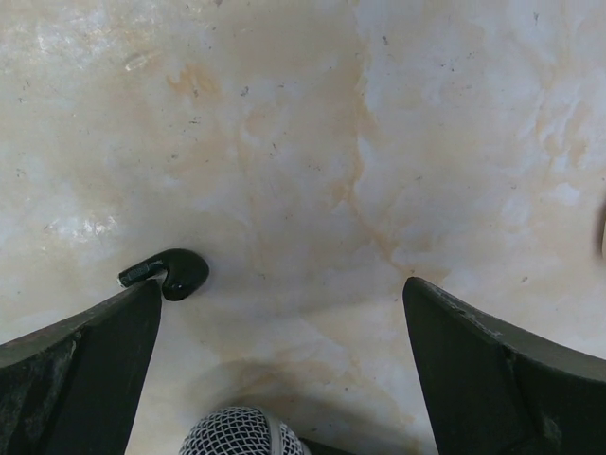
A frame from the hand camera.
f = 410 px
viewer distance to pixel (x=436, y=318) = 12 centimeters
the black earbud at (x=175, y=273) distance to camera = 14 centimeters
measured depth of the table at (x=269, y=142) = 14 centimeters
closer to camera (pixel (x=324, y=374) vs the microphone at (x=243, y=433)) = the microphone at (x=243, y=433)
